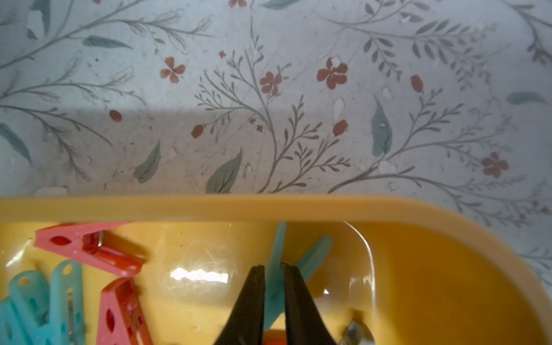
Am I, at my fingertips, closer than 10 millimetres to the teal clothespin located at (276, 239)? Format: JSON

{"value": false}

